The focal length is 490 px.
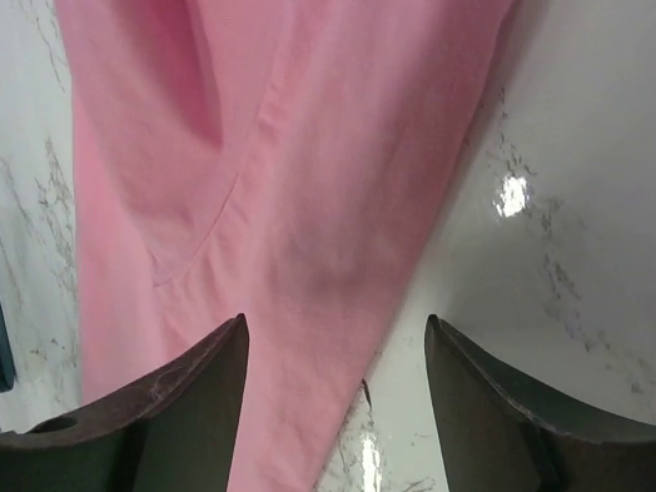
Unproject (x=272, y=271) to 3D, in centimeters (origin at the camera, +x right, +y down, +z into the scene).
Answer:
(-2.0, 0.9, 18.0)

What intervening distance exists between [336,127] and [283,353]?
0.305 ft

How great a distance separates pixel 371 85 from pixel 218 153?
0.081 meters

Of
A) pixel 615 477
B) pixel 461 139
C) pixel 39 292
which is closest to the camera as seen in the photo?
pixel 615 477

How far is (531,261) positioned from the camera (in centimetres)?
12.9

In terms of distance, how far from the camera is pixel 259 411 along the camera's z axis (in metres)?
0.216

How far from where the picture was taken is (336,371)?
0.605 feet

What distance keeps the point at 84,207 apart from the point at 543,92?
0.260 m

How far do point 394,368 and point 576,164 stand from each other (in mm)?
90

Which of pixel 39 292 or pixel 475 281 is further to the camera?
pixel 39 292

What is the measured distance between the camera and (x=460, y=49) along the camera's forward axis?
0.402ft

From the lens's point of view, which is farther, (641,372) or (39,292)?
(39,292)

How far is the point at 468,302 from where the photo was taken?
145mm

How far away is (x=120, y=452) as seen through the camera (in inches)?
2.53

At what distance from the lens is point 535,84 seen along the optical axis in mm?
119

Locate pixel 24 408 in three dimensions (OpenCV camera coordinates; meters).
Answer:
(-0.358, 0.192, 0.576)

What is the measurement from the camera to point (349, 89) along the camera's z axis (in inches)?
5.52

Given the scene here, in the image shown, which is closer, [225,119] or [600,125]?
[600,125]

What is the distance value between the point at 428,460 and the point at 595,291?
87 mm

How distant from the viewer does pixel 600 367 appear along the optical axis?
0.122 m

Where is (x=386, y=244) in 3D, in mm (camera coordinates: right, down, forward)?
(18, 0, 154)

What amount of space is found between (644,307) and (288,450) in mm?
158

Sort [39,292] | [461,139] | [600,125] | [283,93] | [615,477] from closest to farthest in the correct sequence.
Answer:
[615,477], [600,125], [461,139], [283,93], [39,292]
